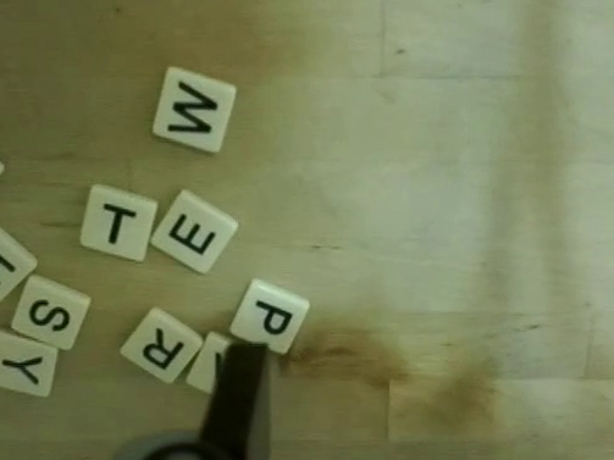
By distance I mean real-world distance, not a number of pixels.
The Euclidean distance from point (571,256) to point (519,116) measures 0.05 m.
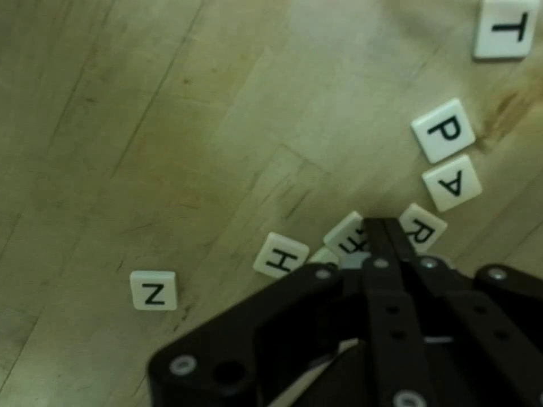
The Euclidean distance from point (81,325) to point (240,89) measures 0.13 m.
